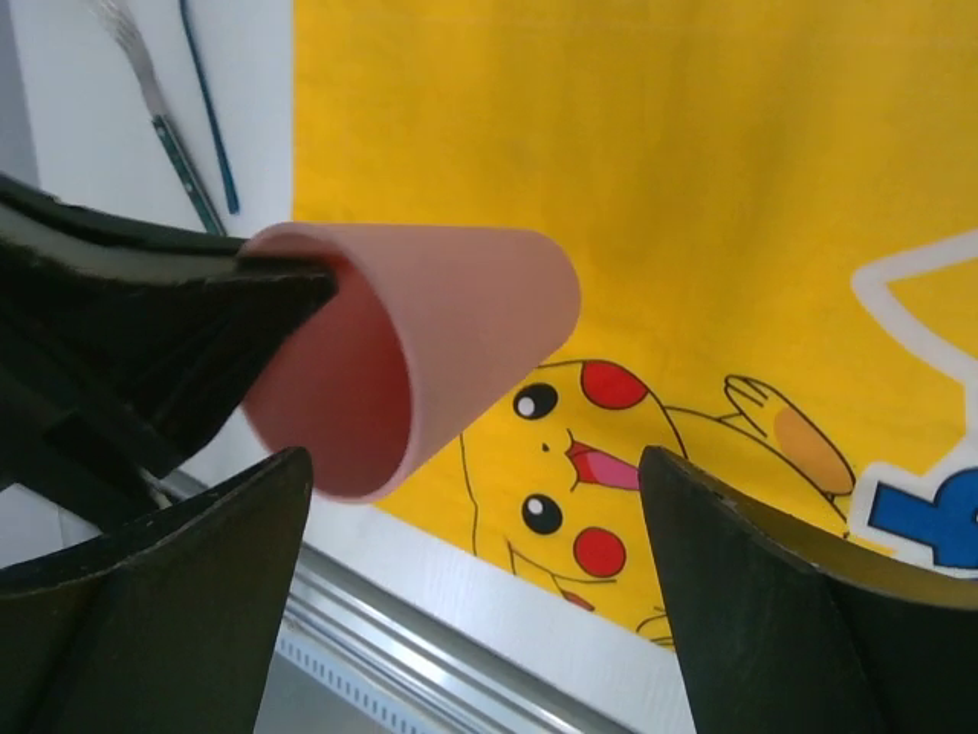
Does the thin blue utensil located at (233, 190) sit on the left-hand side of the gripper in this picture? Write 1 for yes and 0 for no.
1
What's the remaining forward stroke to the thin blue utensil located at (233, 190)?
0.319m.
